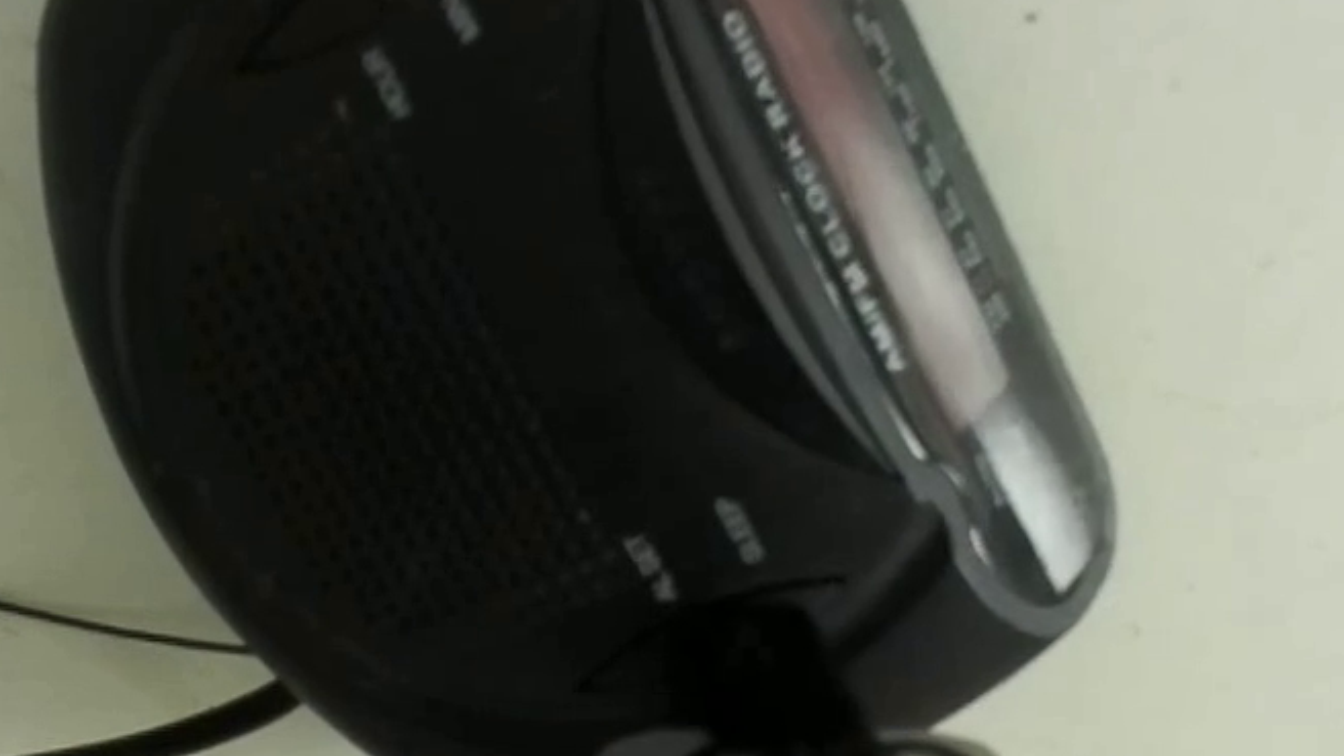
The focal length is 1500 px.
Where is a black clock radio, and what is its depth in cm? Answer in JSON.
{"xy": [396, 310], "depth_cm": 16.0}
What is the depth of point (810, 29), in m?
0.167
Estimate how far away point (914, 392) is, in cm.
16.8
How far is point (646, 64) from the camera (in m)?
0.151
